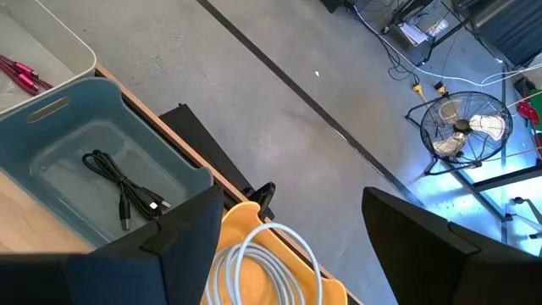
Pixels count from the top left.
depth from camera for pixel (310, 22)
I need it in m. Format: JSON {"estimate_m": 2.231}
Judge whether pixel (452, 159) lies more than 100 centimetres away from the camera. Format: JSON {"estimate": true}
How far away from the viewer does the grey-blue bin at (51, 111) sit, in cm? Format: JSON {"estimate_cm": 31.1}
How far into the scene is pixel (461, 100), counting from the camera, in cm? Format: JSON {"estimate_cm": 207.1}
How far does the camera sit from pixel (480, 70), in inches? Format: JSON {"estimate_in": 136.1}
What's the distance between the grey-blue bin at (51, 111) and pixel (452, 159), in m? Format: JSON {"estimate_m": 2.510}
